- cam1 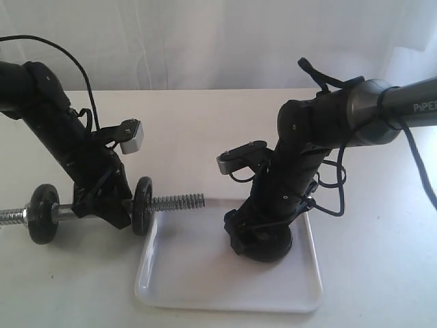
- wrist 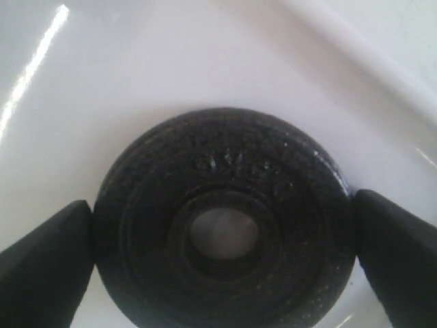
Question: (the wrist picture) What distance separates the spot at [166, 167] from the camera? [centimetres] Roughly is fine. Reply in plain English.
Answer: The distance between the lens and the spot at [166, 167] is 10 centimeters.

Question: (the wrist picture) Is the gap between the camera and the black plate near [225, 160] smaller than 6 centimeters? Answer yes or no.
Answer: no

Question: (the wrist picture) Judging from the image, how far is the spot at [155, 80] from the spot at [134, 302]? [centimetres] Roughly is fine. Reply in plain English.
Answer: From the spot at [155, 80] to the spot at [134, 302] it is 7 centimeters.

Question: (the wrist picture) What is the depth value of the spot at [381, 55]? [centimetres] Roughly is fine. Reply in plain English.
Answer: The spot at [381, 55] lies at roughly 11 centimeters from the camera.

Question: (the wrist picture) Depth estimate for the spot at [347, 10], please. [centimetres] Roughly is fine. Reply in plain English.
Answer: The spot at [347, 10] is at a depth of 11 centimeters.

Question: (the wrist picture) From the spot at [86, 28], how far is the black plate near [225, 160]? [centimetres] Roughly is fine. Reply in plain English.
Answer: The spot at [86, 28] and the black plate near [225, 160] are 7 centimeters apart.

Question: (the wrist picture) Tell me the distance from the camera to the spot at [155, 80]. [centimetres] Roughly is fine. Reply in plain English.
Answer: The distance between the lens and the spot at [155, 80] is 12 centimeters.

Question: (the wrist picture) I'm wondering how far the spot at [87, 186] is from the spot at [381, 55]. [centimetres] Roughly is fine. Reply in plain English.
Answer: From the spot at [381, 55] to the spot at [87, 186] it is 11 centimeters.

